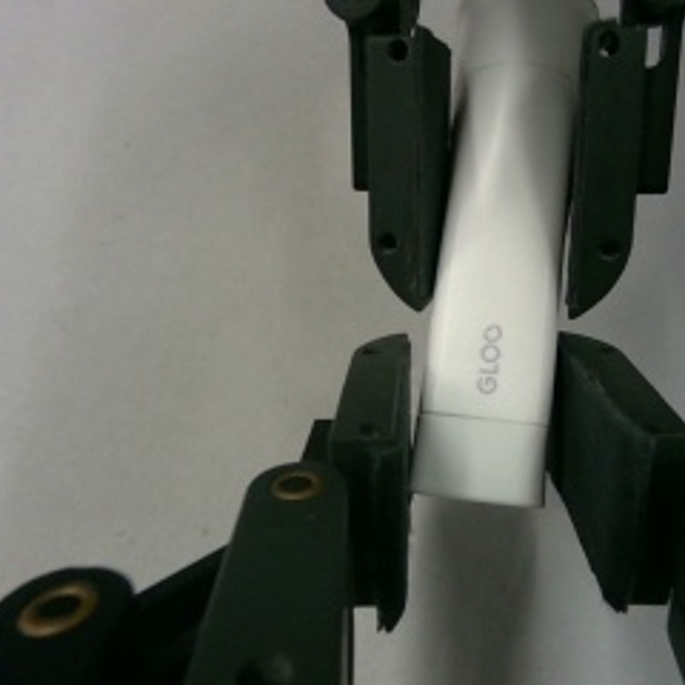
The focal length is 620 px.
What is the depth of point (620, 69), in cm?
8.5
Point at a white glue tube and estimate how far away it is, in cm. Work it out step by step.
Pixel: (492, 349)
Edges: (443, 241), (560, 254)
Apparent span = sqrt((560 - 443)^2 + (254 - 241)^2) = 118 px
Real span: about 1.6 cm
Depth = focal length * real span / apparent span = 620 * 1.6 / 118 = 8.4 cm
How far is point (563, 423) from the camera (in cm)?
9.0
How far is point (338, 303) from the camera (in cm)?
15.1
